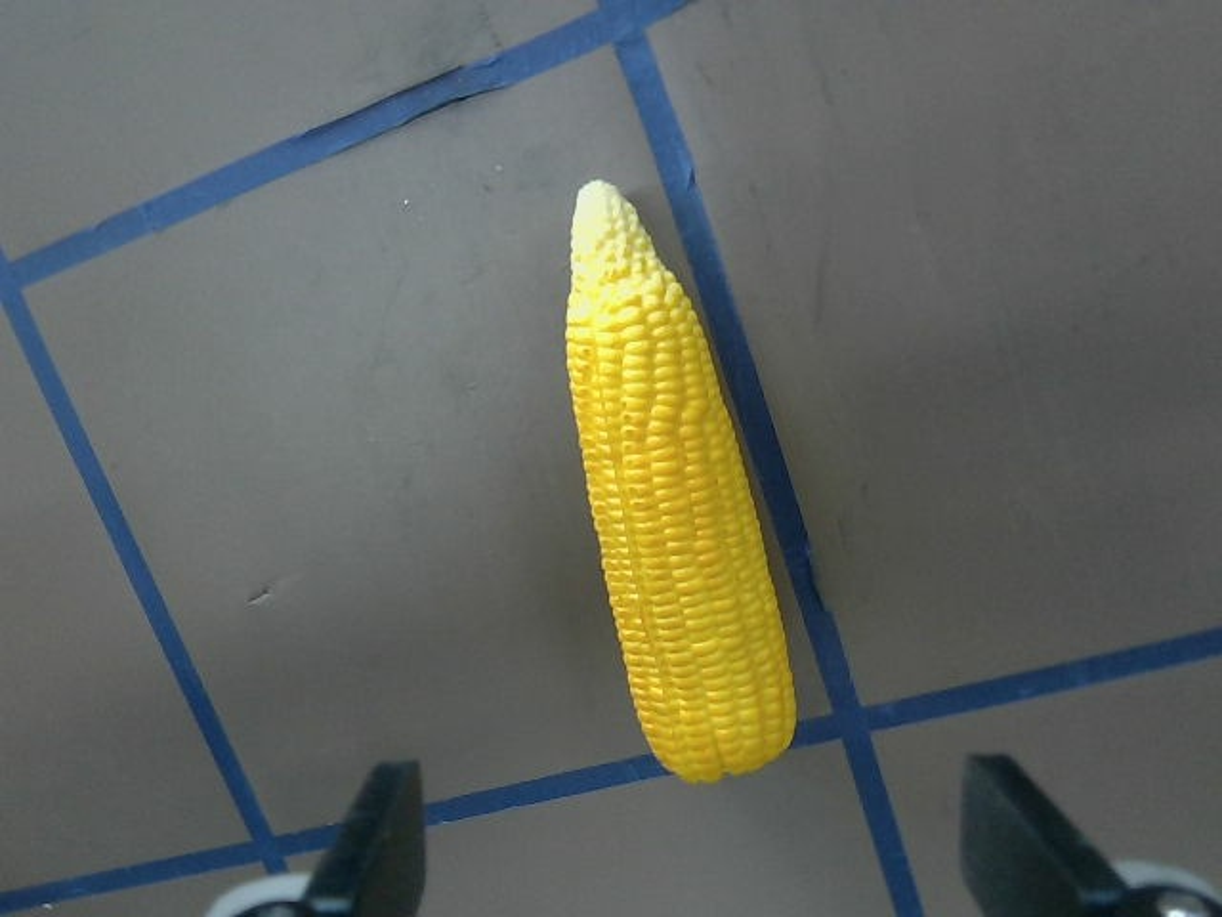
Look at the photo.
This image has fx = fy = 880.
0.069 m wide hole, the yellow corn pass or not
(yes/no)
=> yes
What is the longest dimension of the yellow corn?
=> 0.179 m
